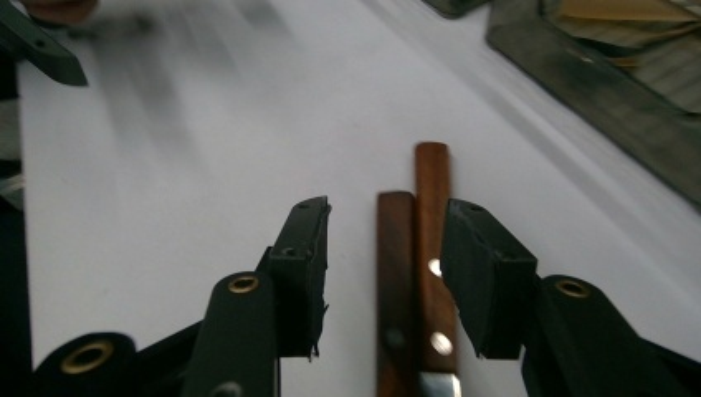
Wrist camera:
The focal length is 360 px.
Give the depth of the spot at (592, 192) relative to the camera. Report lengths in inches. Leave out the unit.
6.1
3 inches — is the spot at (225, 199) closer than that to the camera?
No
i need the depth for the spot at (220, 141)
Report lengths in inches. Leave out the unit.
7.7
I need to know which of the spot at (688, 196) and the spot at (129, 106) is farther from the camera.
spot at (129, 106)
dist the spot at (220, 141) to the spot at (225, 199) in inches? Leave out the unit.
1.5
How far apart are the spot at (343, 63) and the spot at (495, 139) in real space, point to point in inches? Leave out the unit.
3.9
Which is closer to where the photo was taken from, the spot at (495, 139) or the spot at (343, 63)?
spot at (495, 139)
